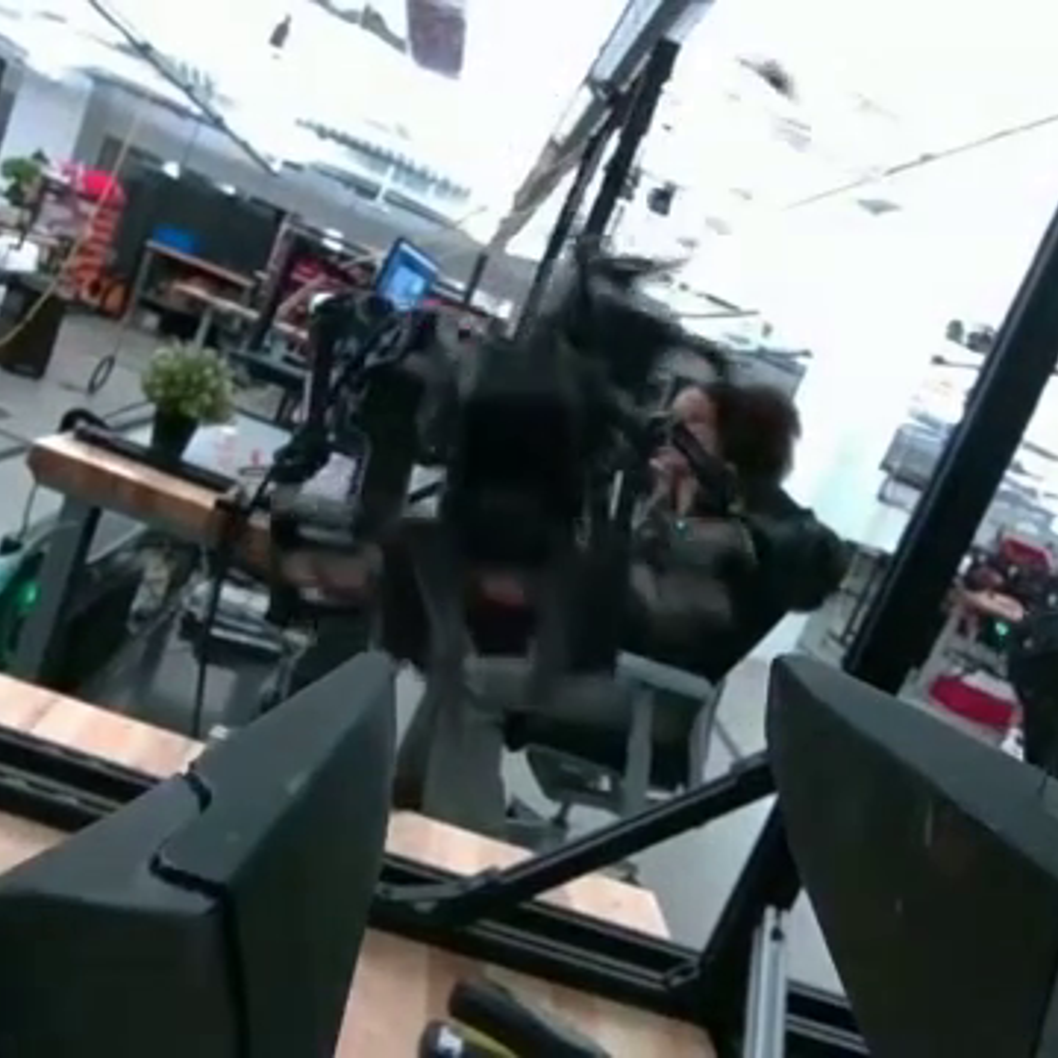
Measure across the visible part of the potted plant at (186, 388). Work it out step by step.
Real size ~ 20.1 cm
Opposite edges: (186, 345), (186, 445)
Apparent size = 445 - 345 = 100 px
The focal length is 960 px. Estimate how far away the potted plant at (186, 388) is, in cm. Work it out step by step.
Depth = focal length * real size / apparent size = 960 * 20.1 / 100 = 193.0 cm
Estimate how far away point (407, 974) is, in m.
0.673
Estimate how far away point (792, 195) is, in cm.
477.5
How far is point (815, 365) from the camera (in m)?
4.878
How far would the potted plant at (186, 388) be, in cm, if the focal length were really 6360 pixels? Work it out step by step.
Depth = focal length * real size / apparent size = 6360 * 20.1 / 100 = 1278.4 cm
